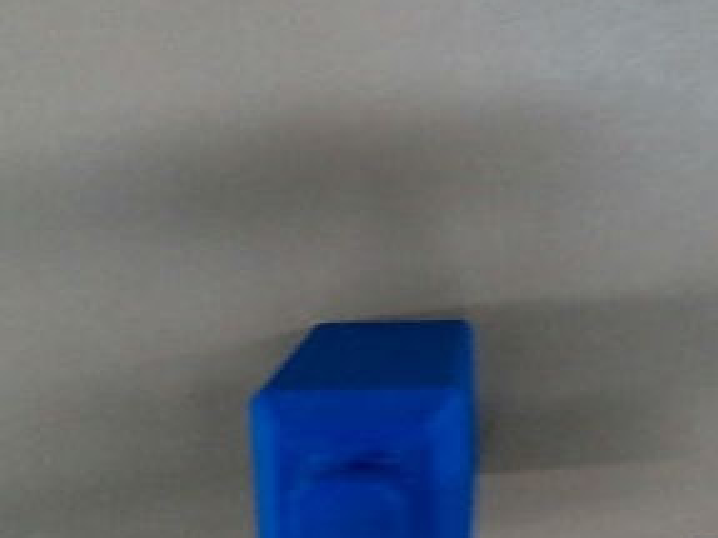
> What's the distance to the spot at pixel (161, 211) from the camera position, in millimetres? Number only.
278
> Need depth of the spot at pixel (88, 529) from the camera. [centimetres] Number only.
29.5
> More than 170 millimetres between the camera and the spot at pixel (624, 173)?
yes
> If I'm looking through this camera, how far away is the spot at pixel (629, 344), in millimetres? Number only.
265
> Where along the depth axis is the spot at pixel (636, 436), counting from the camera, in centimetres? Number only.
26.8
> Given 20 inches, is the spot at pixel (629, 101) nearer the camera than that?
yes
